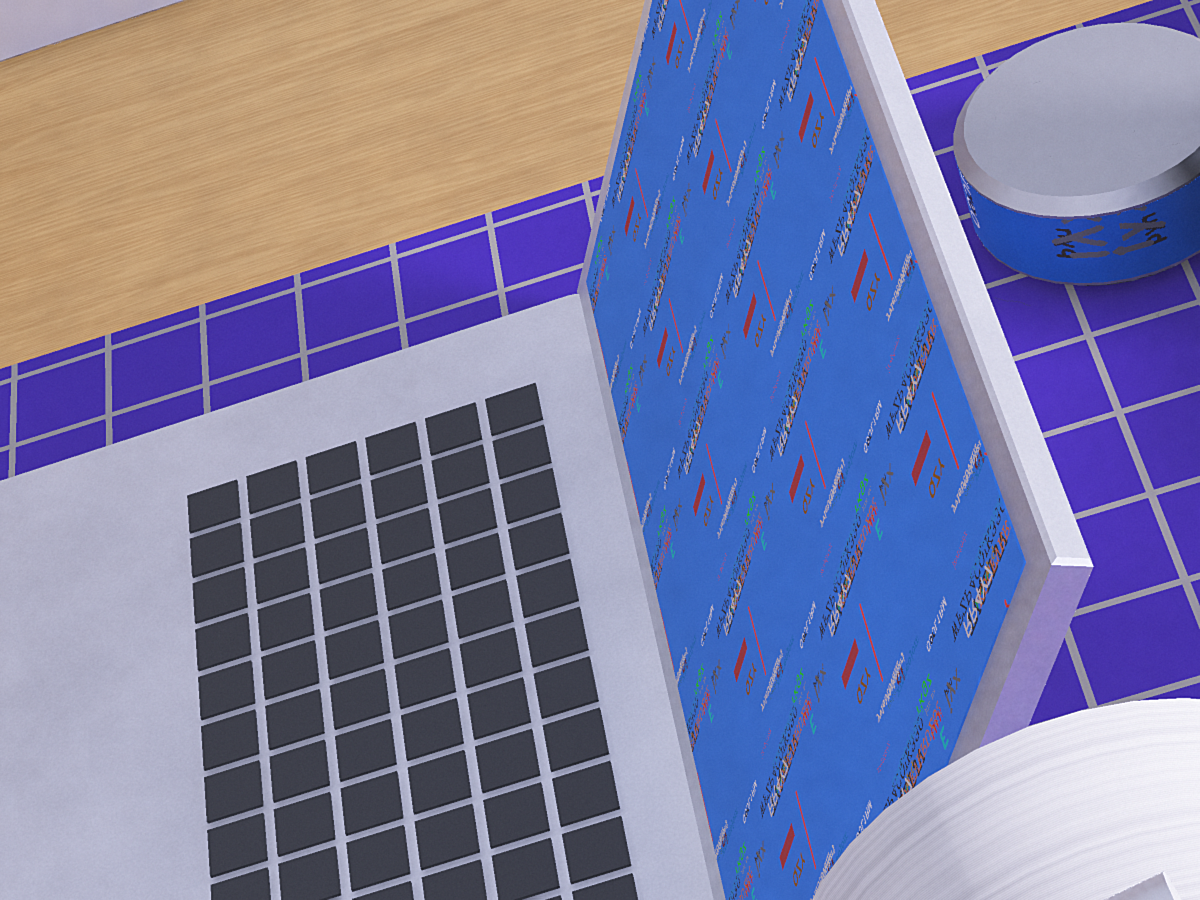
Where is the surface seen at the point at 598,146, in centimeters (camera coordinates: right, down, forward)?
(-0.1, -23.8, 229.3)

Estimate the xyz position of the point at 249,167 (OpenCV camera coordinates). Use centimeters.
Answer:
(-28.8, -23.2, 240.9)

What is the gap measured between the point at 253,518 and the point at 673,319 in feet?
0.519

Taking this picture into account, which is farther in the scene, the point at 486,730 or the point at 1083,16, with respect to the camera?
the point at 1083,16

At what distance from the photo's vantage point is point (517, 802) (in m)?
0.761

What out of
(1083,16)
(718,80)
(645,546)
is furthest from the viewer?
(1083,16)

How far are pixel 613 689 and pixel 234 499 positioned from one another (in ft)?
0.511

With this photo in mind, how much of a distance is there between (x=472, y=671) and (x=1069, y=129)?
0.771 ft

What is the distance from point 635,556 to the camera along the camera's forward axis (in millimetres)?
812

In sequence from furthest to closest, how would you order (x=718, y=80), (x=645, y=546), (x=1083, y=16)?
(x=1083, y=16) → (x=645, y=546) → (x=718, y=80)

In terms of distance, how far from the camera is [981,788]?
1.406 ft

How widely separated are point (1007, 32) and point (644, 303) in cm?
148.8

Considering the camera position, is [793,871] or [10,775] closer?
[793,871]

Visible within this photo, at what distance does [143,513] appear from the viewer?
885 millimetres

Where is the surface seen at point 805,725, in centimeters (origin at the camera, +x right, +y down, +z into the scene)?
(4.6, 6.2, 65.4)

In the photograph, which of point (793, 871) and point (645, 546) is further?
point (645, 546)

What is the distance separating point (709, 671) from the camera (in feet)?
2.405

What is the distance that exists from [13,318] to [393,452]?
154.7 centimetres

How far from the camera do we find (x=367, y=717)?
31.39 inches

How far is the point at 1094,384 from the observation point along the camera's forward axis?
2.704ft

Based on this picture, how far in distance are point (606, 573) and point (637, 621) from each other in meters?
0.022

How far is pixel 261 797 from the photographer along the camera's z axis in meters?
0.788

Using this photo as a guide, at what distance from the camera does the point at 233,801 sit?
2.591ft
